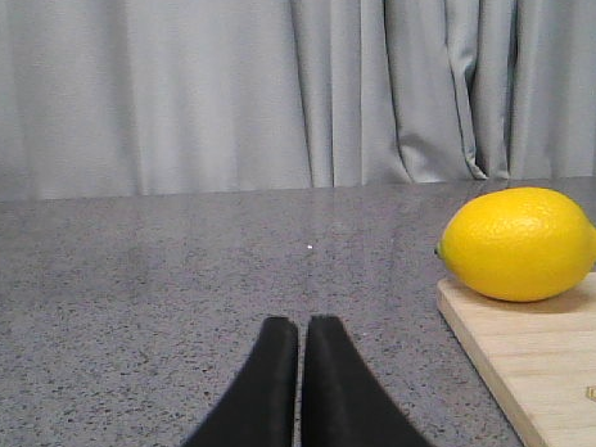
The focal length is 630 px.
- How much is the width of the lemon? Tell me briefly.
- That'd be about 75 millimetres.
